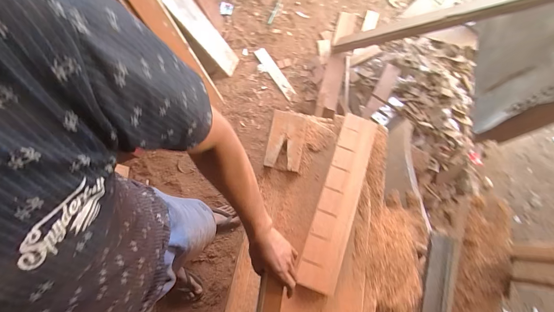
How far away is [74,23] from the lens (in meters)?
0.156

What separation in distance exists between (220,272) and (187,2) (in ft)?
4.443

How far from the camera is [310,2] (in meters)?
1.914

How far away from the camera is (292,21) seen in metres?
1.885

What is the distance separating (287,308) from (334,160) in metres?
0.454

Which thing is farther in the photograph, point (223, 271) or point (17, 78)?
point (223, 271)

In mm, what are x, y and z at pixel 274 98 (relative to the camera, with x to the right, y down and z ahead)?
(-18, -361, 1653)

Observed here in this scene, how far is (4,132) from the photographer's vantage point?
0.145m

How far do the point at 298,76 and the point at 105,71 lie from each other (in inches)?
63.96

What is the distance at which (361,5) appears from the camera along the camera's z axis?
2003 mm

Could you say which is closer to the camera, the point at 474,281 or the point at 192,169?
the point at 474,281

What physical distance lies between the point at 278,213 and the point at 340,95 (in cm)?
107.7

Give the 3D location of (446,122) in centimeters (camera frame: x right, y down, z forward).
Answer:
(104.9, -20.7, 162.0)

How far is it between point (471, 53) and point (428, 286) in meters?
1.740

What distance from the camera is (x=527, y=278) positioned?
79.8cm

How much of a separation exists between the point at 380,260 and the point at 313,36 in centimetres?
151.8

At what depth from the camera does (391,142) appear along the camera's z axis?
55.82 inches

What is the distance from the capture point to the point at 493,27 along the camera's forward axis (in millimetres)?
1494

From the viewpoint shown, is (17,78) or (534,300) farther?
(534,300)

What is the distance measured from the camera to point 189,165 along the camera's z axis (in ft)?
4.832

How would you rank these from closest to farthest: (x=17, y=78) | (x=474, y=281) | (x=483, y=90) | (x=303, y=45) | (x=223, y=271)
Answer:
1. (x=17, y=78)
2. (x=474, y=281)
3. (x=223, y=271)
4. (x=483, y=90)
5. (x=303, y=45)

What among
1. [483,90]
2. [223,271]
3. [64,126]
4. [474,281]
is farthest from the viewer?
[483,90]

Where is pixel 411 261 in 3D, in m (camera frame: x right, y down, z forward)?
(0.447, 0.349, 0.872)
